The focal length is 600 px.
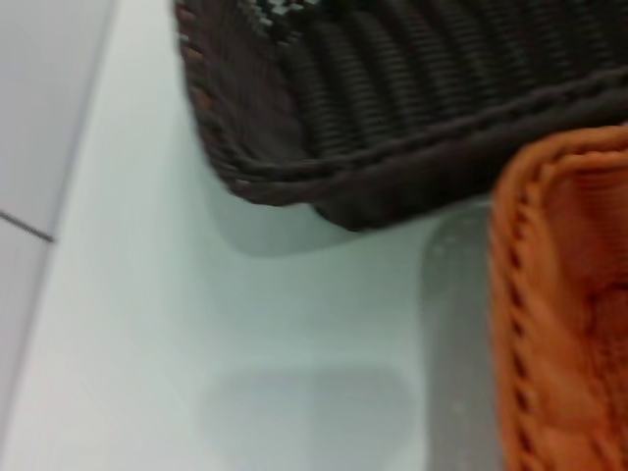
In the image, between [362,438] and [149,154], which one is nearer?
[362,438]

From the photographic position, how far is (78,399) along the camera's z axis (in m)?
0.42

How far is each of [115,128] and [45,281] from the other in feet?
0.46

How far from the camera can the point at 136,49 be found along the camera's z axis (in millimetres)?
536

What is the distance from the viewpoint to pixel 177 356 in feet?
1.35

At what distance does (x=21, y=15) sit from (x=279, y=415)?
38.8 cm

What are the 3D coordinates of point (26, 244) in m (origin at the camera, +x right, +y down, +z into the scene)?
(-0.227, 0.005, 0.489)

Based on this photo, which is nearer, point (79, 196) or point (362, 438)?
point (362, 438)

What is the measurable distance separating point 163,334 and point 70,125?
241mm

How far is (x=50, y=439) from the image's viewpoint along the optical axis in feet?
1.37

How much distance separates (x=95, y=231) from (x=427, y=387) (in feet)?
0.93

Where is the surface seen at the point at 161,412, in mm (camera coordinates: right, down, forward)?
(-97, 116, 400)

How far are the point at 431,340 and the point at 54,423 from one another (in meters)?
0.27

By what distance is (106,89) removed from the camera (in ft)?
1.74

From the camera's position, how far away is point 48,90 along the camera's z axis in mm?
523

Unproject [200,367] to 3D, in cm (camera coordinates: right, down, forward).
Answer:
(-7.2, 8.7, 40.4)

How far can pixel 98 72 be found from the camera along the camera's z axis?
0.58 m

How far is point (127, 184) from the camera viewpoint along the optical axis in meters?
0.48

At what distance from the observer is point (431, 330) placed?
0.37 meters

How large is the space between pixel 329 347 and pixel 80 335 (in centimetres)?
19.1
